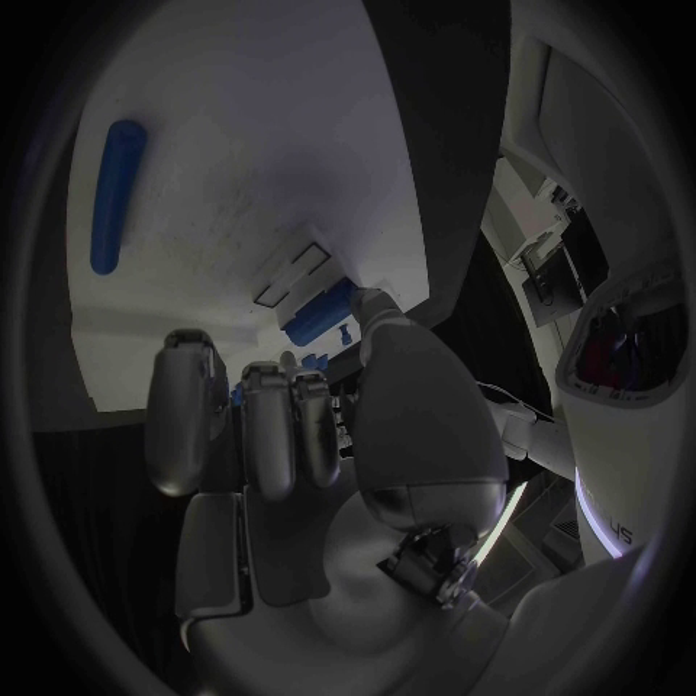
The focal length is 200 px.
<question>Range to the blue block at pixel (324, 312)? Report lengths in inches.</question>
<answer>5.5 inches</answer>
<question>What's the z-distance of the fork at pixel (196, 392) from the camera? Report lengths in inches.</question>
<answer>not in view</answer>
